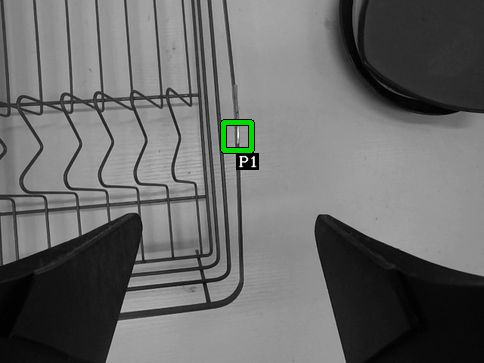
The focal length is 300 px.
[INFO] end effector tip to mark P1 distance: 20.1 centimeters
